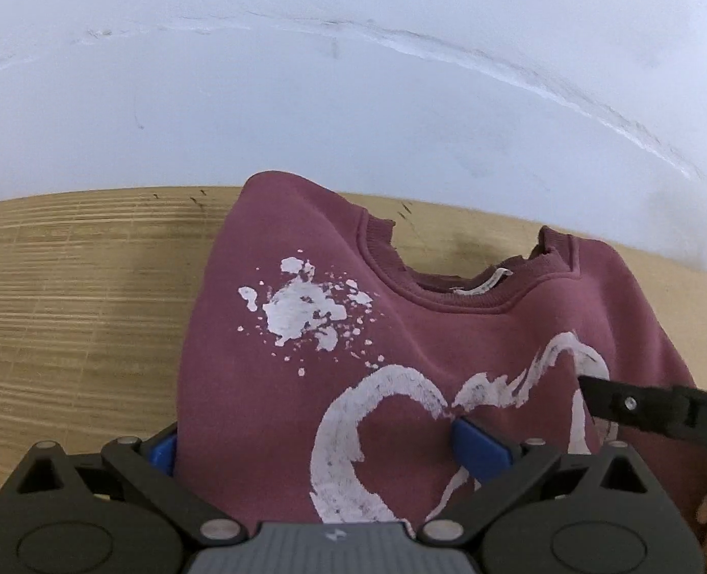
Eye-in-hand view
point 356,93 depth: 28 centimetres
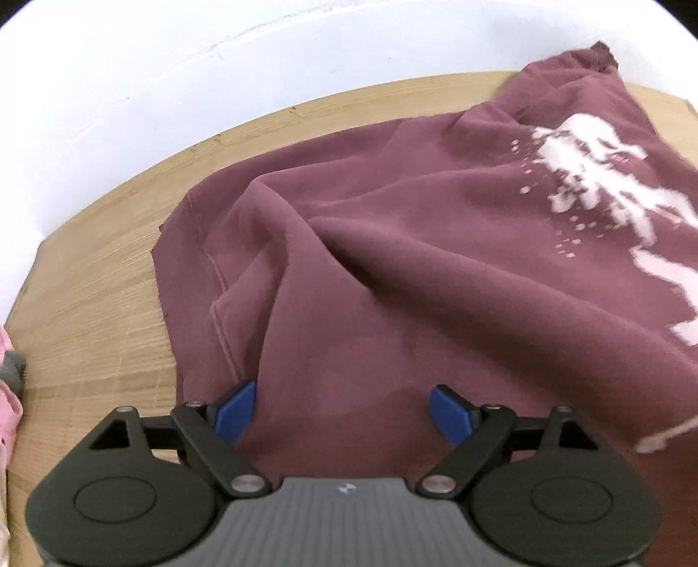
point 130,204 depth: 42 centimetres
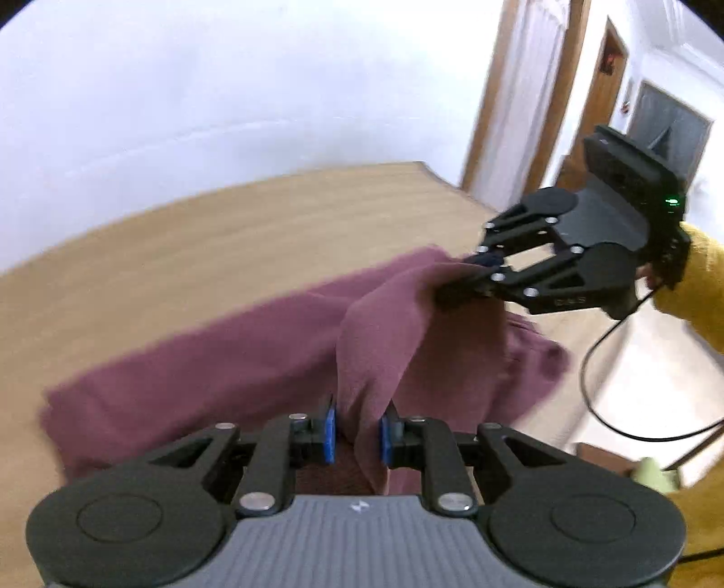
point 223,78 depth: 54 centimetres
